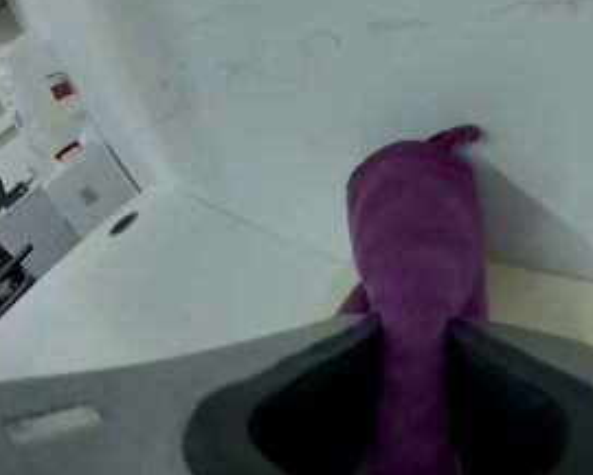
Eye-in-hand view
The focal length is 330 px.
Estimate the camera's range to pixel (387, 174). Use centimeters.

11.4 centimeters

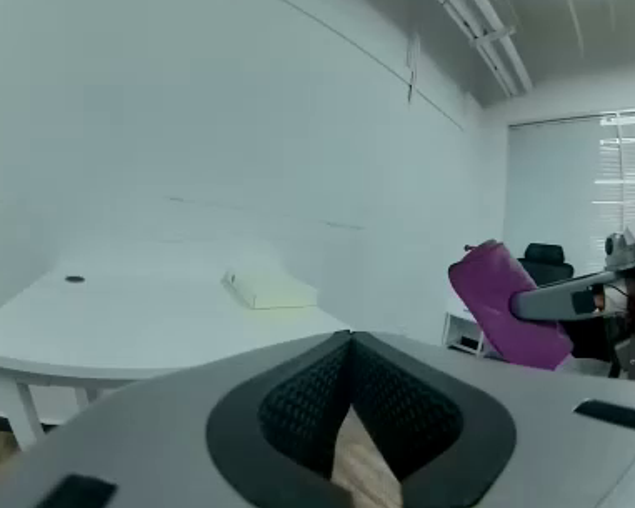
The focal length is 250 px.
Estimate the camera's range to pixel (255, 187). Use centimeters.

108.9 centimeters

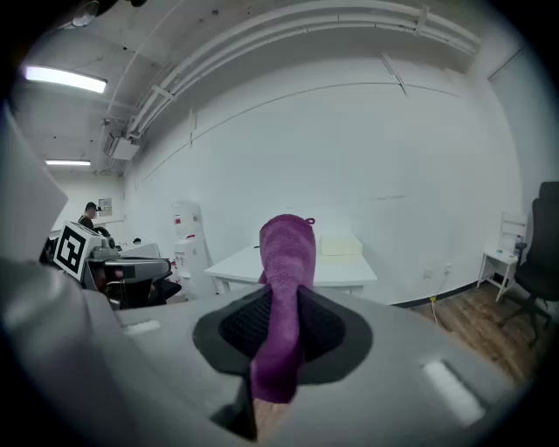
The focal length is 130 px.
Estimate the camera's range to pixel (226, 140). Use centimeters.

129.5 centimeters

